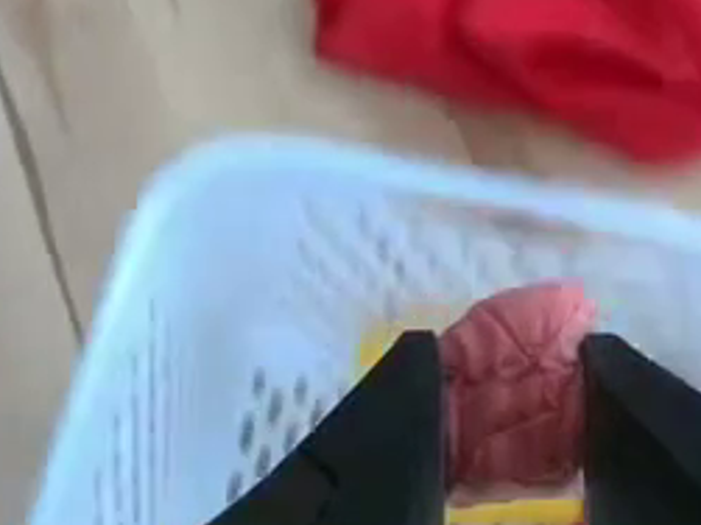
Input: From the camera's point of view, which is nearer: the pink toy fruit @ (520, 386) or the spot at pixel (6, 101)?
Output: the pink toy fruit @ (520, 386)
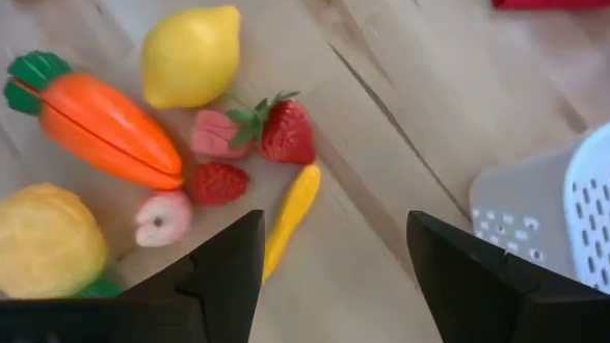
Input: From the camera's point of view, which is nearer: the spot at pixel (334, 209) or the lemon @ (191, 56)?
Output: the lemon @ (191, 56)
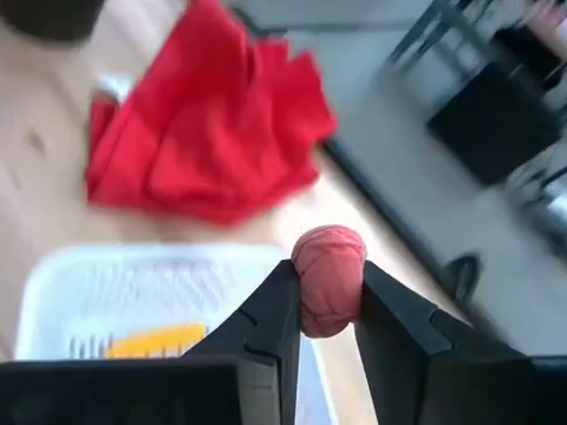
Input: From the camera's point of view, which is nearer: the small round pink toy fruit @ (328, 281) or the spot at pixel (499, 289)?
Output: the small round pink toy fruit @ (328, 281)
